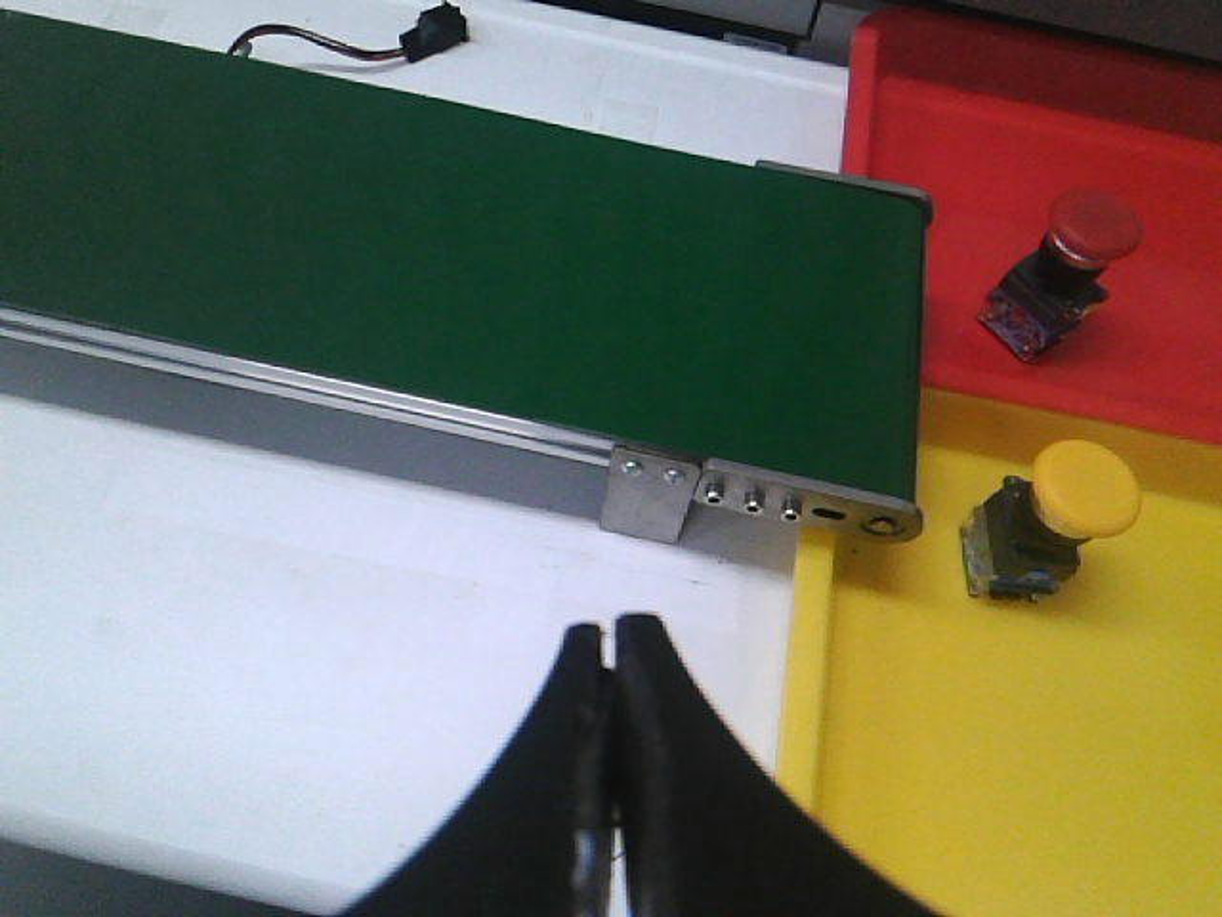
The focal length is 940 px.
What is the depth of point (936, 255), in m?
0.484
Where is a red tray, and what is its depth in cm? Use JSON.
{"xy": [990, 115], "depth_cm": 54.2}
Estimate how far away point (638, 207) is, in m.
0.392
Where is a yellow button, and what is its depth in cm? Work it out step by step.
Position in the image: (1089, 497)
Edge pixels: (1033, 489), (1138, 489)
Span in pixels = 1138 - 1033 = 105 px
True span ≈ 3.6 cm
Distance from the camera = focal length · true span / span in pixels = 940 · 3.6 / 105 = 32.2 cm
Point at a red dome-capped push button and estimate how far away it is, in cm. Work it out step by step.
Position in the image: (1093, 224)
Edge pixels: (1051, 221), (1140, 230)
Span in pixels = √((1140 - 1051)² + (230 - 221)²) = 89 px
True span ≈ 3.6 cm
Distance from the camera = focal length · true span / span in pixels = 940 · 3.6 / 89 = 38.0 cm
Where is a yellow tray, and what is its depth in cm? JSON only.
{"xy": [1016, 755], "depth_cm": 36.0}
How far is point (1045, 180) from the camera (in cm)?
52.0
